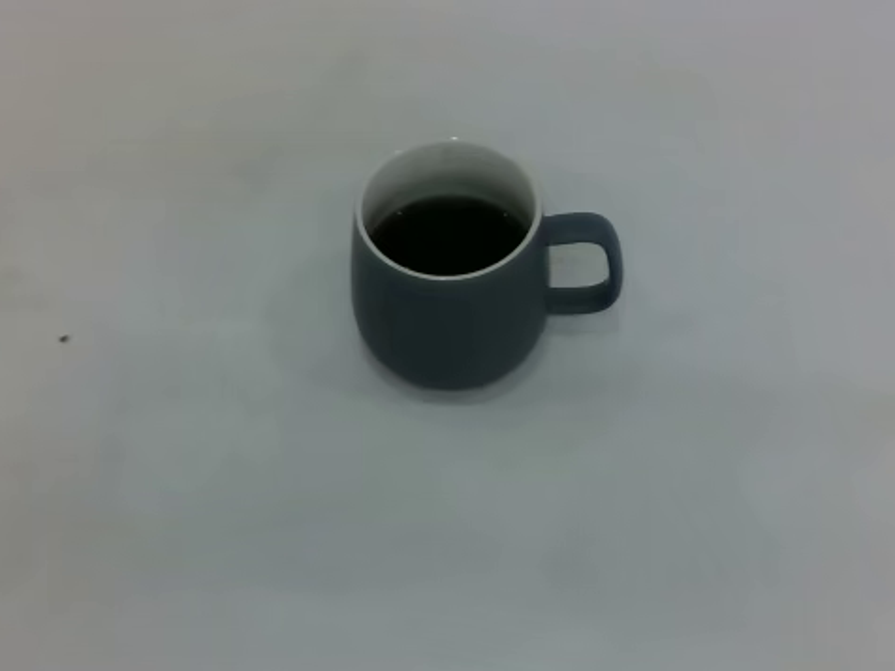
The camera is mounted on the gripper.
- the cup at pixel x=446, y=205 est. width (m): 0.10
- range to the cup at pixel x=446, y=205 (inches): 22
